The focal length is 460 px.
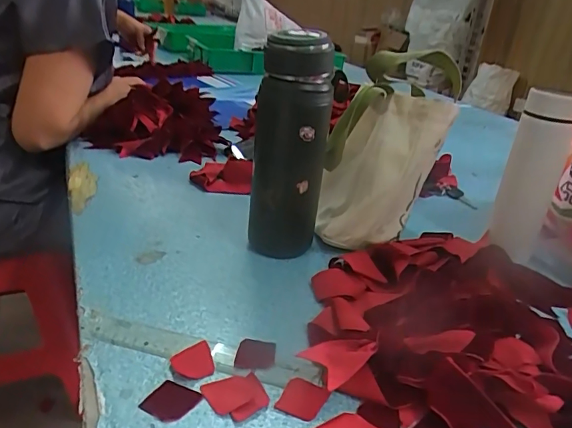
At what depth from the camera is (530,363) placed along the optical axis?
39.5 centimetres

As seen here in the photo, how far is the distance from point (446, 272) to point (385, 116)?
0.643ft

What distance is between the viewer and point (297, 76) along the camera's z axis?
451mm

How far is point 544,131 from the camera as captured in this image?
53.6cm

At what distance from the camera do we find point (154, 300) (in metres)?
0.46

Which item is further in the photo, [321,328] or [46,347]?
[46,347]

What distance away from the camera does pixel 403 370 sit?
37.3 centimetres

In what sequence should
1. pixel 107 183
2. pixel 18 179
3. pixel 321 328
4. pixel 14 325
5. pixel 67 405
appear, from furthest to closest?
pixel 14 325
pixel 67 405
pixel 18 179
pixel 107 183
pixel 321 328

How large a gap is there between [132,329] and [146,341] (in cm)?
2.3

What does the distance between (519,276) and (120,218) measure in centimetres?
50.3

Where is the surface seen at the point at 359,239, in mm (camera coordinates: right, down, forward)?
(90, 31, 556)

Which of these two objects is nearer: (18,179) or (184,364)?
(184,364)

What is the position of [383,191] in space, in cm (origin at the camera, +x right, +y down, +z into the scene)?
(11.1, -2.6, 52.5)

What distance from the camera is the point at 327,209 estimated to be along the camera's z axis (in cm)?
61.8

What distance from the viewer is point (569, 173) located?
56.6cm

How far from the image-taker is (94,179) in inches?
28.21

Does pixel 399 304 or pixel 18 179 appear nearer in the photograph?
pixel 399 304

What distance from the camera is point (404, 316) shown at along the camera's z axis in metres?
0.45

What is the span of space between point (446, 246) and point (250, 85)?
1030 millimetres

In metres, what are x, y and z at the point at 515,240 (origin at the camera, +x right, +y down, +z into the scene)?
(0.308, 0.036, 0.616)

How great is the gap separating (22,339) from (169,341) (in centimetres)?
129.1

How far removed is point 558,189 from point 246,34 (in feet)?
4.73

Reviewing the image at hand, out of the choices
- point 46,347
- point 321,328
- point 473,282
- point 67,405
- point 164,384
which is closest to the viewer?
point 164,384
